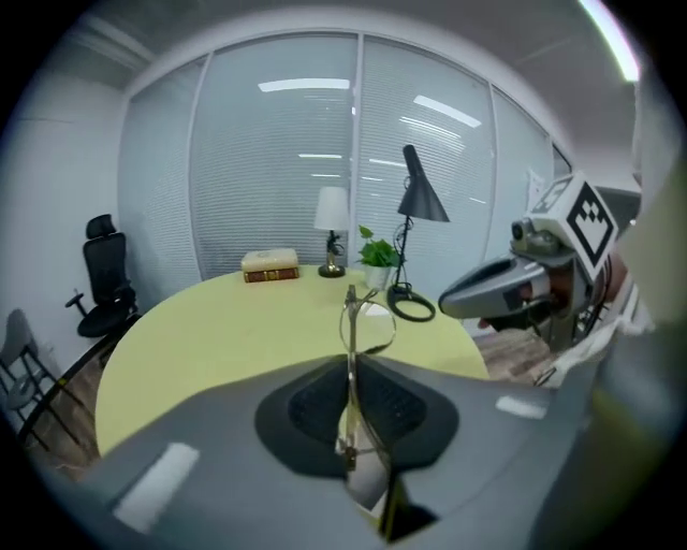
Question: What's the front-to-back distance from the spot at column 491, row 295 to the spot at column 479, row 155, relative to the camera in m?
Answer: roughly 0.671 m

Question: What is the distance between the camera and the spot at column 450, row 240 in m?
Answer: roughly 0.967 m

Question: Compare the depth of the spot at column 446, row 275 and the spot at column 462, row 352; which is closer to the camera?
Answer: the spot at column 462, row 352

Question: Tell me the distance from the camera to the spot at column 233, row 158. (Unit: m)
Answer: roughly 0.734 m

